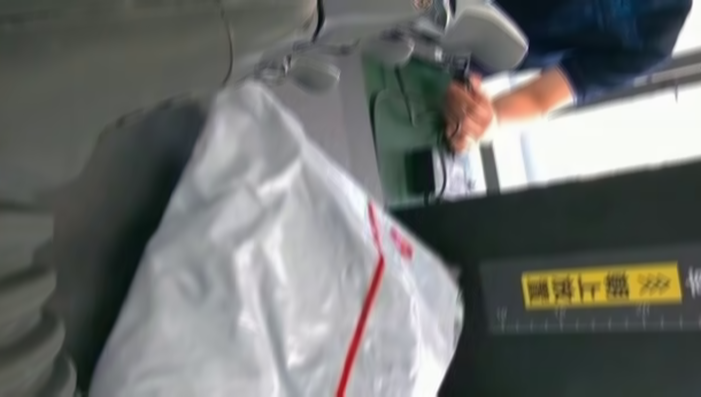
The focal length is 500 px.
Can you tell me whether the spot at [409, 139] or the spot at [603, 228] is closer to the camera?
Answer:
spot at [603, 228]
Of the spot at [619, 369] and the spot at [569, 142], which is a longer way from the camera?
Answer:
spot at [569, 142]
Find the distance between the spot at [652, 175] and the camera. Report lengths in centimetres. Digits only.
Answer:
28.6
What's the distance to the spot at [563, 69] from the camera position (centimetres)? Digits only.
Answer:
103.5
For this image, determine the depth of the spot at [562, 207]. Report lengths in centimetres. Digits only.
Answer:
31.5
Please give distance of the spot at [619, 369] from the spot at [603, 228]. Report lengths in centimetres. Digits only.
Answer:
8.9
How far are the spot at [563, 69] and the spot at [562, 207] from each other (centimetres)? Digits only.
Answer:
84.1
